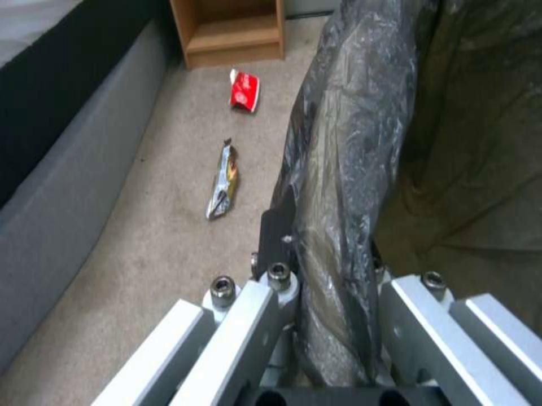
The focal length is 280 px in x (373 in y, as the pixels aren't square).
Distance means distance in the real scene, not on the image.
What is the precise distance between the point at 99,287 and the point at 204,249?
9.09 inches

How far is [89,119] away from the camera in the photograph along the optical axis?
24.96 inches

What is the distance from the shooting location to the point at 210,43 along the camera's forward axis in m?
1.067

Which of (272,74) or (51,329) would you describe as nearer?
(51,329)

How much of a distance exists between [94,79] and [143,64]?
0.811ft

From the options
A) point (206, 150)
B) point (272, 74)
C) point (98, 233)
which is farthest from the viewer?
point (272, 74)

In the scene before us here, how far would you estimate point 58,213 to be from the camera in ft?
1.868

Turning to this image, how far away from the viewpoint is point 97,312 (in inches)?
22.42

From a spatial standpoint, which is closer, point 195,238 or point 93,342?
point 93,342

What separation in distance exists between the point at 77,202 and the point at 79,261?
4.02 inches

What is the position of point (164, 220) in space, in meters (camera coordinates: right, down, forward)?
(-0.263, 0.021, 0.684)

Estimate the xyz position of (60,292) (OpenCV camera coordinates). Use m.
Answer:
(-0.454, 0.134, 0.598)

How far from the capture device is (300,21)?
3.997 ft

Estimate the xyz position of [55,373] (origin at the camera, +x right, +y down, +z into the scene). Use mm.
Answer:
(-397, 224, 512)

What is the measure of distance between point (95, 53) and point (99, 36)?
0.113 ft

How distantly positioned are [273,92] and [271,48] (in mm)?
195

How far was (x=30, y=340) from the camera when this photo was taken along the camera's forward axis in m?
0.552

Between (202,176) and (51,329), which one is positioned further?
(202,176)

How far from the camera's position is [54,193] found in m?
0.555

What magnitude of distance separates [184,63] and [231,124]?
428mm

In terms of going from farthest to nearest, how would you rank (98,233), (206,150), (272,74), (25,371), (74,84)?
(272,74), (206,150), (98,233), (74,84), (25,371)

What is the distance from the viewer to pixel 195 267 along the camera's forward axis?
0.601 meters

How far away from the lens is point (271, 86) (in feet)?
3.163
